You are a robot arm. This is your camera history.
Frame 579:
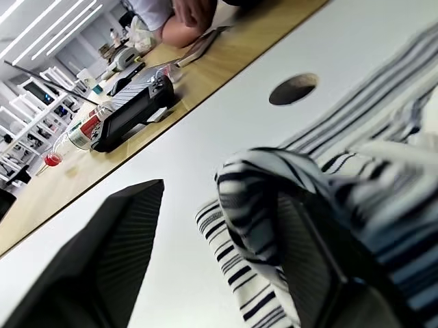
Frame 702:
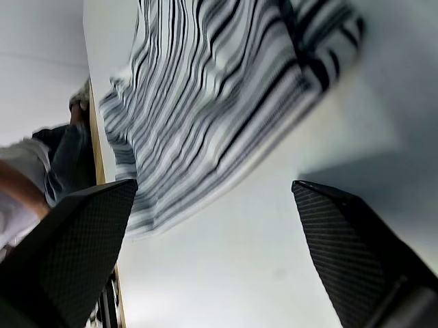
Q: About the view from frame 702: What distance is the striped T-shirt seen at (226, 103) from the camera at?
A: roughly 0.121 metres
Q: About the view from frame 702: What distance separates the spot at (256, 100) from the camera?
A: roughly 0.105 metres
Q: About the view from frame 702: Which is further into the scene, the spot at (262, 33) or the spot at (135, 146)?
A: the spot at (135, 146)
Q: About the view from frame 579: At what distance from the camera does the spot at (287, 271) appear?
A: roughly 0.077 metres
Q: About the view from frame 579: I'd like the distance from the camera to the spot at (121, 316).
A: roughly 0.064 metres
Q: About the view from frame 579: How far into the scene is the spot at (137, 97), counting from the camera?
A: roughly 0.459 metres
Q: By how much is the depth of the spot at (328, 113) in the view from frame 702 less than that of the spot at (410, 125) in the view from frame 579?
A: 0.040 metres
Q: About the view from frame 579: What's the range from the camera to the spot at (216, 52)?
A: roughly 0.480 metres
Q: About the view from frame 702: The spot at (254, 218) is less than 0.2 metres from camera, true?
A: yes
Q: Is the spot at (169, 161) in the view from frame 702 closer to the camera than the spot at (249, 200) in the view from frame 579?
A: no
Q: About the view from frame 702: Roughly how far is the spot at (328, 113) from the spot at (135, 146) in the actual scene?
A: roughly 0.229 metres
